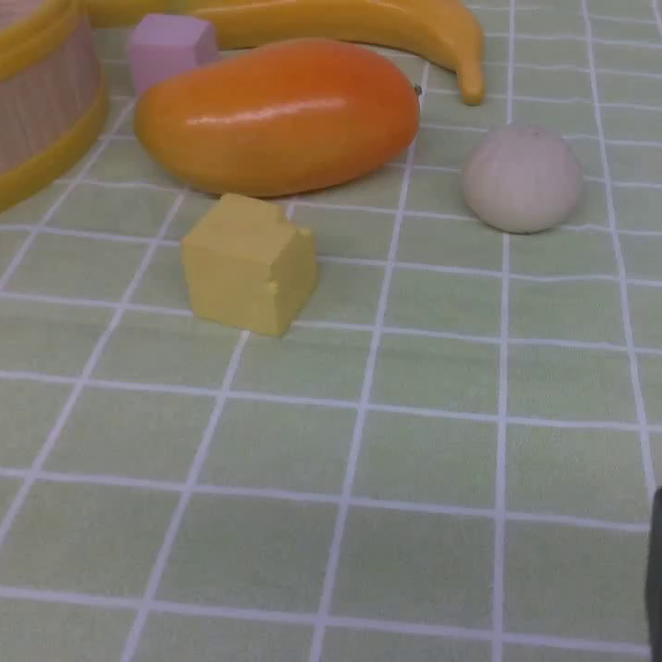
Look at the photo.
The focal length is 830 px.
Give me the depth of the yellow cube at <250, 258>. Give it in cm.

Estimated at 28.8 centimeters.

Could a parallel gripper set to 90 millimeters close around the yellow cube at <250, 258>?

Yes

